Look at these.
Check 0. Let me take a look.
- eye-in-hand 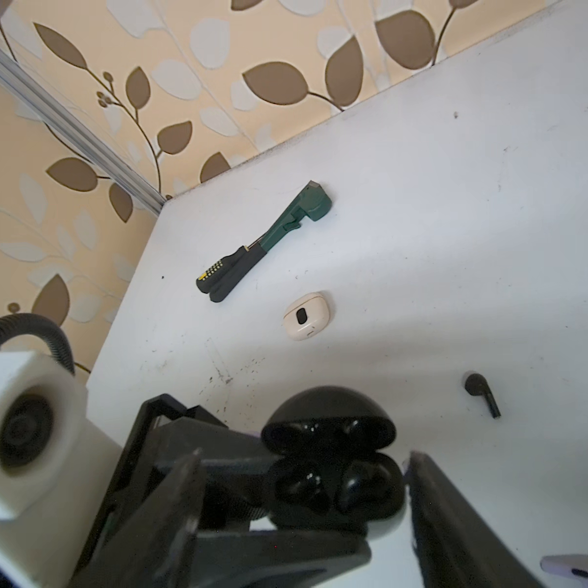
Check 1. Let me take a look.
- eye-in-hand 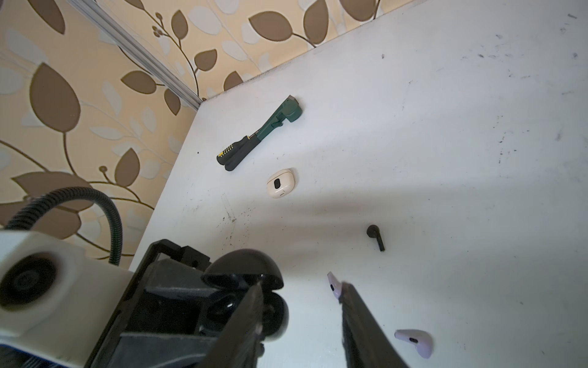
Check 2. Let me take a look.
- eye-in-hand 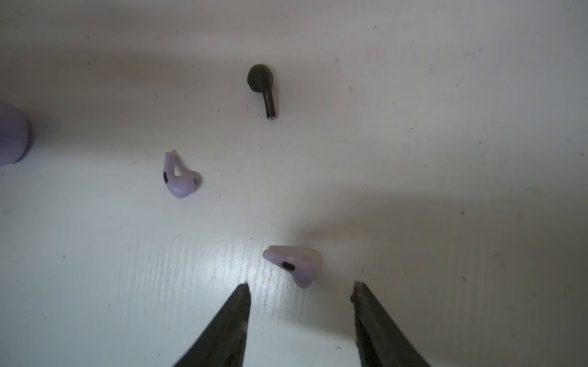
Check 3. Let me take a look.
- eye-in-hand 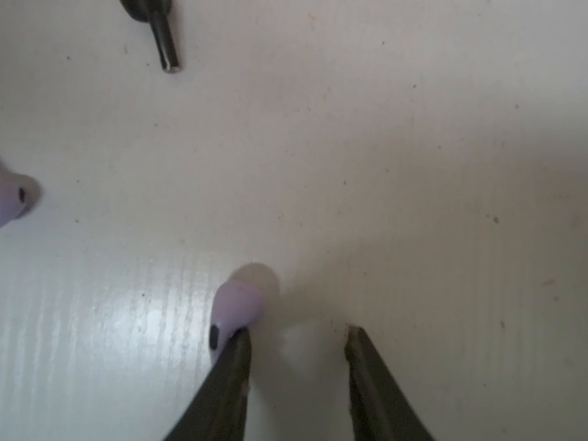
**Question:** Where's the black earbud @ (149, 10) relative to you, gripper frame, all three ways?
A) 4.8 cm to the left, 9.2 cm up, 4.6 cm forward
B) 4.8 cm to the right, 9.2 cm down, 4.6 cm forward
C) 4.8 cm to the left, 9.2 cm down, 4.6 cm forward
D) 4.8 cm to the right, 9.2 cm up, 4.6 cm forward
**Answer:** A

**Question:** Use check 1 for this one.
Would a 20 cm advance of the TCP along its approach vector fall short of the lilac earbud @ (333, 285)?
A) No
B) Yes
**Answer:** A

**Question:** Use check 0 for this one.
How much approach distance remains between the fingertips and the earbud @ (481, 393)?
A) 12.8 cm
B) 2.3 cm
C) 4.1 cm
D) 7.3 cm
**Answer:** A

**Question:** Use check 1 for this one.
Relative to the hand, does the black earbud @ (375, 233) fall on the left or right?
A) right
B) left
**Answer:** A

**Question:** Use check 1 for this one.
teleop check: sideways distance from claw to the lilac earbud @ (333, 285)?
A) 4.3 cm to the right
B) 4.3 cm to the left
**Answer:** A

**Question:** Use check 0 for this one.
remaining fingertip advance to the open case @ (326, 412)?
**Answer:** 2.2 cm

